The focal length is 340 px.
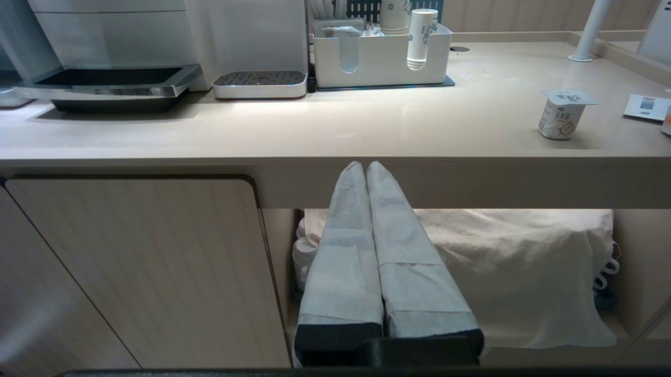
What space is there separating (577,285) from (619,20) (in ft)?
2.633

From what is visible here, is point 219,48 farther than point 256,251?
Yes

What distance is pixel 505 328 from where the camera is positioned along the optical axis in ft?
2.622

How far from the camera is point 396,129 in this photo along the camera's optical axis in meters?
0.566

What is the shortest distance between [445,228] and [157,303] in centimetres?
66.6

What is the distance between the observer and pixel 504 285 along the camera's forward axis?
78.8 centimetres

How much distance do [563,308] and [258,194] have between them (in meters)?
0.735

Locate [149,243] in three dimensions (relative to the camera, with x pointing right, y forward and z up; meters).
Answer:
(-0.331, 0.611, -0.091)

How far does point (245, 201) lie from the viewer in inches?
21.41

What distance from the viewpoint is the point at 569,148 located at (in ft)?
1.661

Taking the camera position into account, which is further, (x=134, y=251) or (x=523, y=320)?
(x=523, y=320)

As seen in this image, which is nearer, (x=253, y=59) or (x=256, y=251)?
(x=256, y=251)

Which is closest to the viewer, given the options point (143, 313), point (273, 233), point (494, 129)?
point (494, 129)

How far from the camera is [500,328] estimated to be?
80.0cm

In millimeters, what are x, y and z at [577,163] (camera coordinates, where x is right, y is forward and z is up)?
(353, 492, 43)

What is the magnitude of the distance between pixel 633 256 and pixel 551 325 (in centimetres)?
24.1

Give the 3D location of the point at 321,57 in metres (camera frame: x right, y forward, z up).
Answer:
(-0.026, 0.682, 0.270)

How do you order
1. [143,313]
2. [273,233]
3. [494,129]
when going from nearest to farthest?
[494,129], [273,233], [143,313]

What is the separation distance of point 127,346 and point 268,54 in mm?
776

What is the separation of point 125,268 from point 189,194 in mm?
256

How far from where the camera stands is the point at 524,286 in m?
0.783

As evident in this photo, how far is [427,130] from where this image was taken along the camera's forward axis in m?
0.560

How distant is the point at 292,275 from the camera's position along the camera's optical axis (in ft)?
2.806
